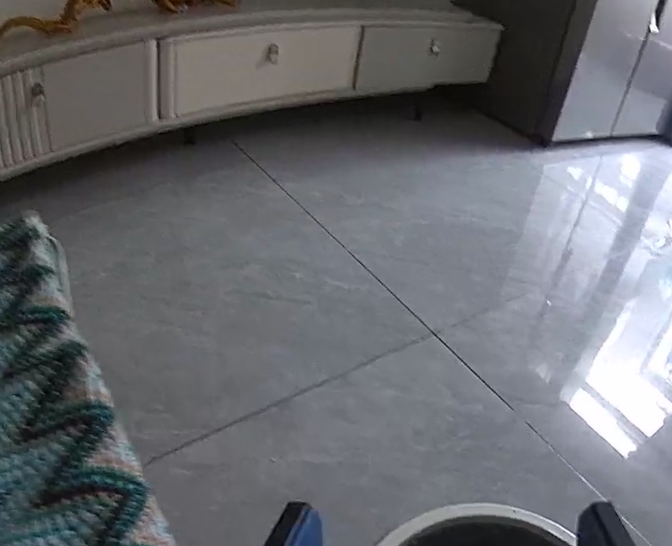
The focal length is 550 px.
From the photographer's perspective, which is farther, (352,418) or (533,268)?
(533,268)

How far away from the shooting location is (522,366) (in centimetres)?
96.1

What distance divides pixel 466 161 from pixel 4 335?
1.521 m

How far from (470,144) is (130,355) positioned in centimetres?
128.5

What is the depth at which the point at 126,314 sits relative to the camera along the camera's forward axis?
39.26 inches

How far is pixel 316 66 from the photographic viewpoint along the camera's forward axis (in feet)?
5.044

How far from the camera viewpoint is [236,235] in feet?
4.010

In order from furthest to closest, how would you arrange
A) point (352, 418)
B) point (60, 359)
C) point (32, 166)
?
point (32, 166) > point (352, 418) > point (60, 359)

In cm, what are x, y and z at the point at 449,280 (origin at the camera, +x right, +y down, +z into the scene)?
(23.9, 1.5, 114.7)

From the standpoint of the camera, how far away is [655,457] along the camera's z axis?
2.636ft

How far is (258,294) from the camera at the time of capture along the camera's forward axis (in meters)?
1.064

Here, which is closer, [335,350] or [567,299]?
[335,350]

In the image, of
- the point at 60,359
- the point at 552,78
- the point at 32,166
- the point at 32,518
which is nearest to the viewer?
the point at 32,518

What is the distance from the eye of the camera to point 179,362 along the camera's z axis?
0.914 m

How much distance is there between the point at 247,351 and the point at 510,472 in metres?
0.484

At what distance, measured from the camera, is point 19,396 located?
0.247 meters

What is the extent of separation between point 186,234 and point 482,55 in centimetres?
124.0

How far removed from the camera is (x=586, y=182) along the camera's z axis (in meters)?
1.654

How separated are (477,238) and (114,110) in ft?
3.182

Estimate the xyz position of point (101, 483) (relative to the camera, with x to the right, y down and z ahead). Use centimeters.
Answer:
(-10.8, 8.6, 21.6)

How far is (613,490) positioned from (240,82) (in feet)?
4.342

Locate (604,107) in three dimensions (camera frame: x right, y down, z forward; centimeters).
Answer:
(97.0, -66.5, 183.6)

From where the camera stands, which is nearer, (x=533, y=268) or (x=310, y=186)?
(x=533, y=268)
